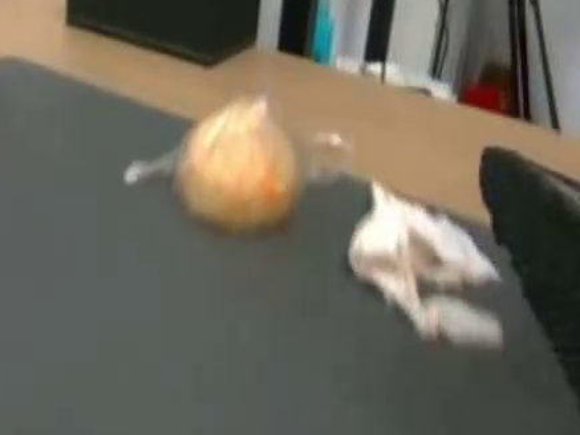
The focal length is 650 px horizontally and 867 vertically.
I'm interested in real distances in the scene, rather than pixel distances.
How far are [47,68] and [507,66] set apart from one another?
249.5 cm

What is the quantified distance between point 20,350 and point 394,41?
1630mm

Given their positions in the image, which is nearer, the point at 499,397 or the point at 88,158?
the point at 499,397

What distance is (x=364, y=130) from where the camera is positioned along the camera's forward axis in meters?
0.602

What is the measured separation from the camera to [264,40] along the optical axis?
99.8 cm

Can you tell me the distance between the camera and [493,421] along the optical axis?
0.324 meters

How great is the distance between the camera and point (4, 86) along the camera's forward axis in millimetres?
546

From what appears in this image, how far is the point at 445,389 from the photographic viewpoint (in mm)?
335

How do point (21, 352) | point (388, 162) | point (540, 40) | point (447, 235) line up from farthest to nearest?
point (540, 40) → point (388, 162) → point (447, 235) → point (21, 352)

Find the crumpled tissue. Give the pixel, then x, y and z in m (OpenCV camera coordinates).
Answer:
(424, 265), at (0.077, 0.020, 0.408)

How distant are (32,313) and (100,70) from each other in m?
0.345

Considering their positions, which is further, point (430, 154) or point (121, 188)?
point (430, 154)

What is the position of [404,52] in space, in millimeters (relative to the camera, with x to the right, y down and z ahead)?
(299, -340, 1820)

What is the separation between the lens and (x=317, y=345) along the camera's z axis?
34.1 cm

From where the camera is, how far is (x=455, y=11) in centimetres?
193.7

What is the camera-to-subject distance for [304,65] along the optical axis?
2.433 feet

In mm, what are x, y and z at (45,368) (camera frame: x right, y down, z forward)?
(-114, 53, 290)

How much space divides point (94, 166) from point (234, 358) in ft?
0.631
